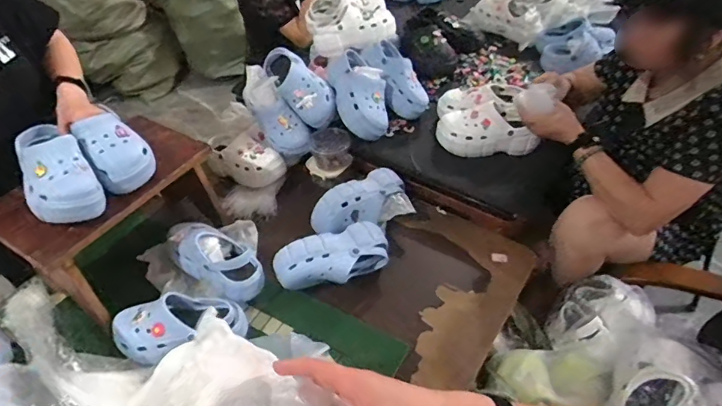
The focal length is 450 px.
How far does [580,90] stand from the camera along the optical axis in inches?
51.43

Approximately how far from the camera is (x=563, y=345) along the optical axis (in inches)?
41.48

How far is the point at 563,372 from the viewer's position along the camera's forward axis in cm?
97.8

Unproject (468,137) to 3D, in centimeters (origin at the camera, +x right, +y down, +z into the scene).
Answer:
(28.6, -17.6, 121.2)

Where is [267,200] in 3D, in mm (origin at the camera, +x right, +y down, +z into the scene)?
(-263, -6, 1278)

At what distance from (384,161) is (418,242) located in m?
0.31

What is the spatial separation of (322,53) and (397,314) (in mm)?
865

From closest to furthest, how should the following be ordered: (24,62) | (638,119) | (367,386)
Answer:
(367,386)
(24,62)
(638,119)

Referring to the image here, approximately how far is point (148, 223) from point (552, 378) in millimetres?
1108

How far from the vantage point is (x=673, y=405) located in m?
0.83

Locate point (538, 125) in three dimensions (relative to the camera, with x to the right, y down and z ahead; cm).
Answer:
(41.6, -18.2, 106.4)

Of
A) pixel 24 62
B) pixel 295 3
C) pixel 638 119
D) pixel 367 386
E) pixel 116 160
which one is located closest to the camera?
pixel 367 386

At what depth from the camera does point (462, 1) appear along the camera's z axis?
7.223 feet

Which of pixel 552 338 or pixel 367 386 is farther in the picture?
pixel 552 338

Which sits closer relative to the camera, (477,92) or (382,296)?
(382,296)

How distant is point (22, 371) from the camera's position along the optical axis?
899mm

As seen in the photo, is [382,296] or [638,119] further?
[638,119]

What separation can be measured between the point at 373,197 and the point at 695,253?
2.883ft

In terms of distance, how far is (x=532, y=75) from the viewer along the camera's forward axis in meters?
1.54

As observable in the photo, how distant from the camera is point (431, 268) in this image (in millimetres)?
1102

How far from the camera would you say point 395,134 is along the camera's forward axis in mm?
1352

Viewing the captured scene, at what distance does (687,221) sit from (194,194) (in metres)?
1.30

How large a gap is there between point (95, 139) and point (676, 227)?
1.34 m
